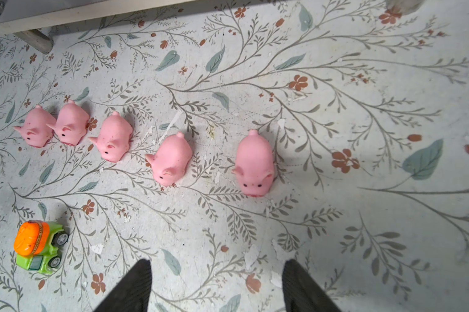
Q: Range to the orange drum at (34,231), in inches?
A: 8.0 inches
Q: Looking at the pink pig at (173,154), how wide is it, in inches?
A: 1.5 inches
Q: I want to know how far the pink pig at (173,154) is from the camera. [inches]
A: 7.3 inches
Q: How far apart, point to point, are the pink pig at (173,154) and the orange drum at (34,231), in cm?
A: 15.8 centimeters
